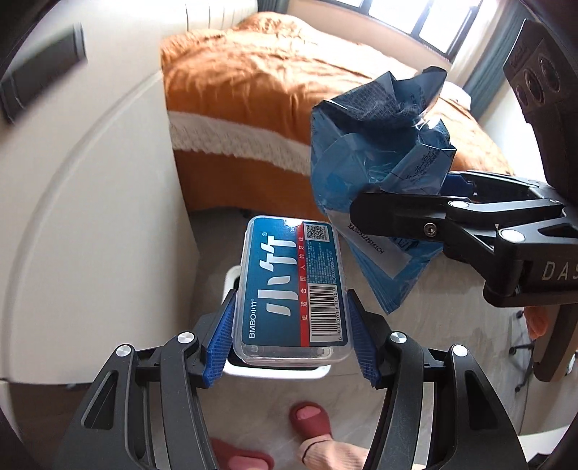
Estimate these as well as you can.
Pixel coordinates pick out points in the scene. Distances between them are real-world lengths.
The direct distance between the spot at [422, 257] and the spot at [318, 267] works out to 2 in.
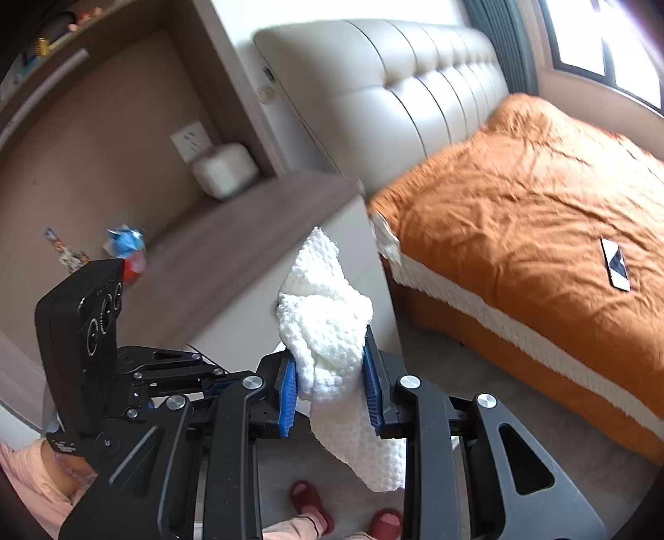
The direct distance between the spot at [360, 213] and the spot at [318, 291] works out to 12 in.
